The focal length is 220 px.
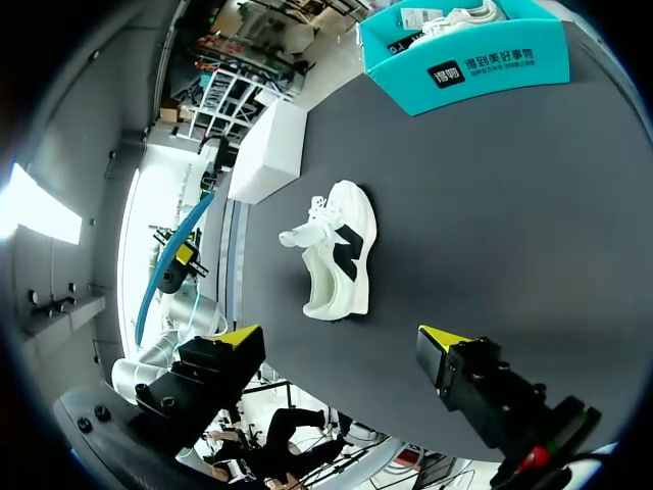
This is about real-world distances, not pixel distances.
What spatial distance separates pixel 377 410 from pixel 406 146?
56.2 cm

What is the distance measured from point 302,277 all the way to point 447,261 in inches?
15.73

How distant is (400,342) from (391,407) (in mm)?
151

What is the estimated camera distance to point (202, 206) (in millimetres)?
249

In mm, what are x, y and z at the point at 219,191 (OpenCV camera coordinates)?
(-1178, -582, 1793)

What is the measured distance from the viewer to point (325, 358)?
494mm

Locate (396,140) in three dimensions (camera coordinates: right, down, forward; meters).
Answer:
(0.120, -0.240, 0.410)

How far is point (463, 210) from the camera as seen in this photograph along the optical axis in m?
0.302

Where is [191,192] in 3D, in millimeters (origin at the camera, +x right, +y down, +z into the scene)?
(-2927, -1151, 3341)

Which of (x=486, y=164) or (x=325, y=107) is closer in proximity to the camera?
(x=486, y=164)

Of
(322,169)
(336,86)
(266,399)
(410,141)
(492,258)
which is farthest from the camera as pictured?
(266,399)

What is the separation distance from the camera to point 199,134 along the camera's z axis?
3.575 meters

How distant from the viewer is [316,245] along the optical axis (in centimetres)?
37.9

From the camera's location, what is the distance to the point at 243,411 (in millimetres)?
3137

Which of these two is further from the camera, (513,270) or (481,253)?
(481,253)

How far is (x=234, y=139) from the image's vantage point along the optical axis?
394.5 centimetres

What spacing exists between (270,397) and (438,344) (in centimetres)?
305.3

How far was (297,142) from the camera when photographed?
66.6 centimetres

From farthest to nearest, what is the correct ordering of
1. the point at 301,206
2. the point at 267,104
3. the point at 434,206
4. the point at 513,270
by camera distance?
the point at 267,104, the point at 301,206, the point at 434,206, the point at 513,270

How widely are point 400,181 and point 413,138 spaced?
100 mm

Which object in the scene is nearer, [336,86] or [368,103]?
[368,103]

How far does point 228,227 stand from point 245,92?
10.702 ft

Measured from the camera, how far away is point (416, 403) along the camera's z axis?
0.308 m
